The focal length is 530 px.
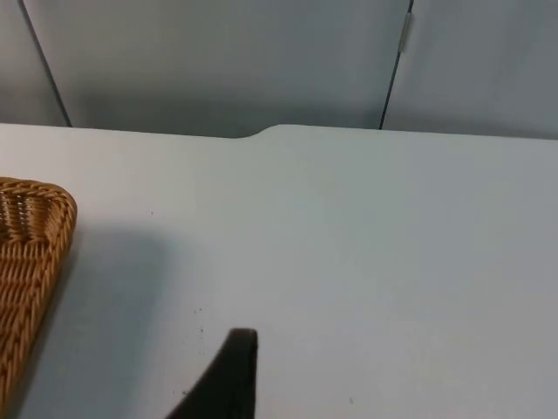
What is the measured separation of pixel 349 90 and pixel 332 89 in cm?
1.9

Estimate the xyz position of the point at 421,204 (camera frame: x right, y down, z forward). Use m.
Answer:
(0.151, -0.021, 0.563)

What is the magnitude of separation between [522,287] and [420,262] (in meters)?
0.095

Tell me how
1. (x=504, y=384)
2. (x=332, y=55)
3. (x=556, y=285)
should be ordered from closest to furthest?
(x=504, y=384), (x=556, y=285), (x=332, y=55)

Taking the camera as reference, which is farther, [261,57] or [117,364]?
[261,57]

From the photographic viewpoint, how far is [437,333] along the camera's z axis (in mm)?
472

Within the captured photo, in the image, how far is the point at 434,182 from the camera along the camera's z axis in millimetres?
583

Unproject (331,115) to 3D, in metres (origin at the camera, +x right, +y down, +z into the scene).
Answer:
(0.065, -0.133, 0.646)

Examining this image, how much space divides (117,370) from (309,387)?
0.526 feet

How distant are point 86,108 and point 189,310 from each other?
12.88 inches

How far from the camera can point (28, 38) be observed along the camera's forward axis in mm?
585

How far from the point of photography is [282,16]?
0.541 m

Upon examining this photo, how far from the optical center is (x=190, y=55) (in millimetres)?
588

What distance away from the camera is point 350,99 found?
0.622 metres

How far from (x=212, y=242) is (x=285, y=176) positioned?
11.6cm

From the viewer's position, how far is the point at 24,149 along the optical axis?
0.601 metres

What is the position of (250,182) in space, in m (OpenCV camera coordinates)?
(-0.030, -0.047, 0.578)

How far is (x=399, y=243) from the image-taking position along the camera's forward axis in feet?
1.745

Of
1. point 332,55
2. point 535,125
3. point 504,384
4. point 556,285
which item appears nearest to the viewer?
point 504,384

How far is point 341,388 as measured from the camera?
0.440m

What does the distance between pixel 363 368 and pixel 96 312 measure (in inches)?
9.46

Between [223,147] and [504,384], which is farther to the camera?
[223,147]

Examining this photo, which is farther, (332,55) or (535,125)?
(535,125)
